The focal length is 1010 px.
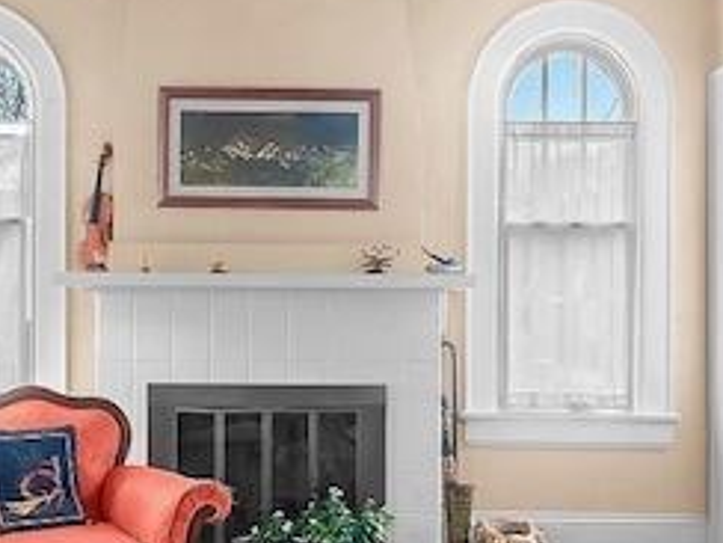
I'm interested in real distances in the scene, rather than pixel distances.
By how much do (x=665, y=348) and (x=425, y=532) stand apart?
58.8 inches

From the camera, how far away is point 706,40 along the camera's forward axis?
5029mm

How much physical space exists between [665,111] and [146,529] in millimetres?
3245

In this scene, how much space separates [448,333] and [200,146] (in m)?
1.48

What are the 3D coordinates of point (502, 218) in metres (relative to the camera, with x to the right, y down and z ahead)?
(0.68, -0.25, 4.94)

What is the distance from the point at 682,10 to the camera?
5.03 meters

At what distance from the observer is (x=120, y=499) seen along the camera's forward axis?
3.34m

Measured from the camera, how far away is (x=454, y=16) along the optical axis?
4.97m

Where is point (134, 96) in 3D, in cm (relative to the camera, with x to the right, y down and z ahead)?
(-103, -78, 459)

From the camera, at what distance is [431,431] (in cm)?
447

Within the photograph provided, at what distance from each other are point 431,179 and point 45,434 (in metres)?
2.31

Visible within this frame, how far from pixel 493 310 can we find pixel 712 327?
3.42 ft

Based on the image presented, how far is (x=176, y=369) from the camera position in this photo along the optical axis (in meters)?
4.41

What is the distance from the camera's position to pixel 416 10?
4.97 m

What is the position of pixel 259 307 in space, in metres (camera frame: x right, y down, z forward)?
(-0.46, 0.16, 4.45)

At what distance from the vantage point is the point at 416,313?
4511mm

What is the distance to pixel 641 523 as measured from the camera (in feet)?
15.8

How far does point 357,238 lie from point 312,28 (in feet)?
3.18
